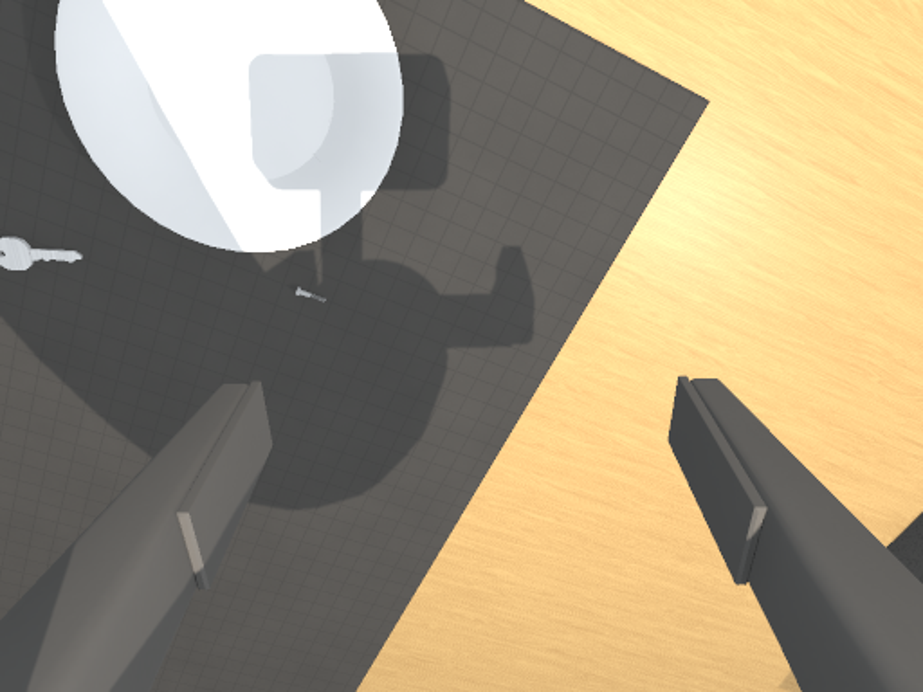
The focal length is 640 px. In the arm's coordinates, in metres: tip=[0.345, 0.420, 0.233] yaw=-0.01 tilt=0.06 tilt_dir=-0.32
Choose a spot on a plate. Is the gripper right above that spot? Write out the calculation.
Plate: at (235, 110)
Where the gripper would land: (437, 147)
Offset right in the picture ≈ -0.109 m
Offset up in the picture ≈ 0.024 m
Picture right, in the arm's axes = (cos(yaw), sin(yaw)) = (cos(-0.01), sin(-0.01)) = (1.000, -0.010)
Picture up, in the arm's axes = (-sin(yaw), cos(yaw)) = (0.010, 1.000)
Move = offset right × picture right + offset up × picture up = -0.109 × (1.000, -0.010) + 0.024 × (0.010, 1.000) = (-0.109, 0.025) m
Target = tip + move = (0.345, 0.420) + (-0.109, 0.025) = (0.236, 0.445) m
Distance to move = √((-0.109)² + 0.025²) = 0.112 m
Lined up (within 0.02 m)? 0.112 ≥ 0.02, so no
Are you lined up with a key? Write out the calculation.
Key: at (27, 254)
Where the gripper would land: (437, 147)
Offset right in the picture ≈ -0.246 m
Offset up in the picture ≈ -0.054 m
Picture right, in the arm's axes = (cos(yaw), sin(yaw)) = (cos(-0.01), sin(-0.01)) = (1.000, -0.010)
Picture up, in the arm's axes = (-sin(yaw), cos(yaw)) = (0.010, 1.000)
Move = offset right × picture right + offset up × picture up = -0.246 × (1.000, -0.010) + (-0.054) × (0.010, 1.000) = (-0.247, -0.052) m
Target = tip + move = (0.345, 0.420) + (-0.247, -0.052) = (0.098, 0.368) m
Distance to move = √((-0.247)² + (-0.052)²) = 0.252 m
Lined up (within 0.02 m)? 0.252 ≥ 0.02, so no
